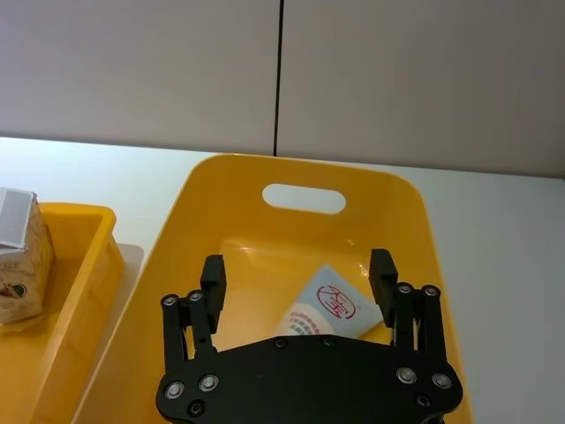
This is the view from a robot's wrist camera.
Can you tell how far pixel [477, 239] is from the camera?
44.2 centimetres.
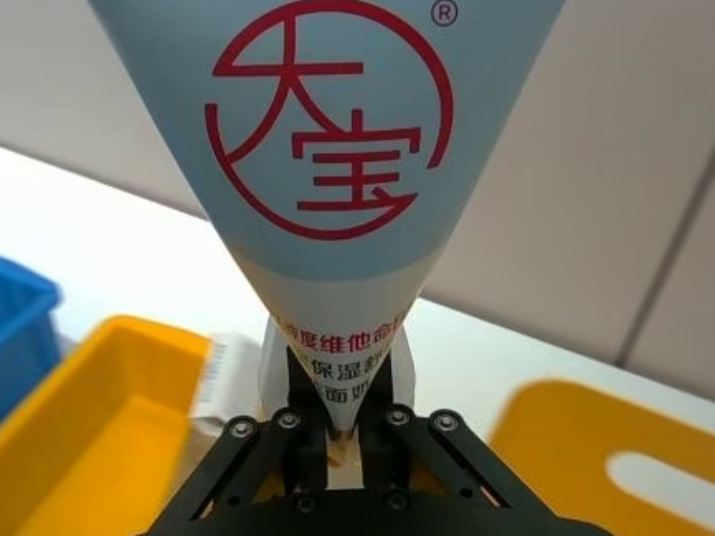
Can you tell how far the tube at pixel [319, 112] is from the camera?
9.0 centimetres.
